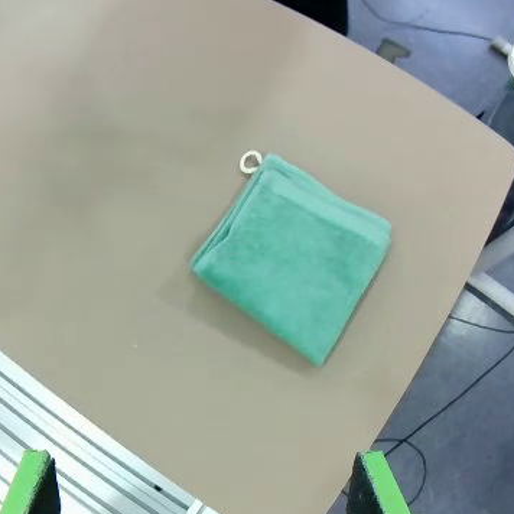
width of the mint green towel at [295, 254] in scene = 17.1 cm
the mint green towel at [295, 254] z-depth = 55.4 cm
